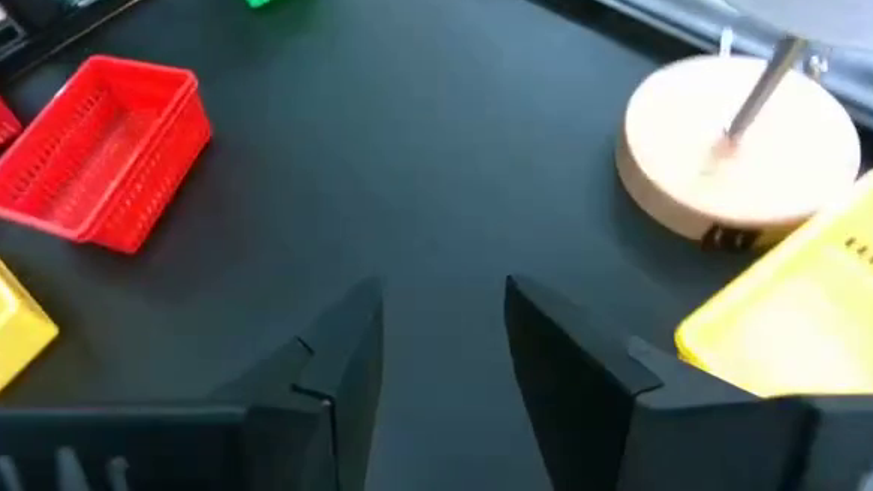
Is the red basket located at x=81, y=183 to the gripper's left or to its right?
I'm going with left.

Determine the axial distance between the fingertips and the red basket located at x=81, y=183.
Still 301 millimetres.

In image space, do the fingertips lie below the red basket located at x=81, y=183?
Yes.

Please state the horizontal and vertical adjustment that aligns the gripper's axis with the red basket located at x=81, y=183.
It's 293 millimetres left and 59 millimetres down in the gripper's frame.

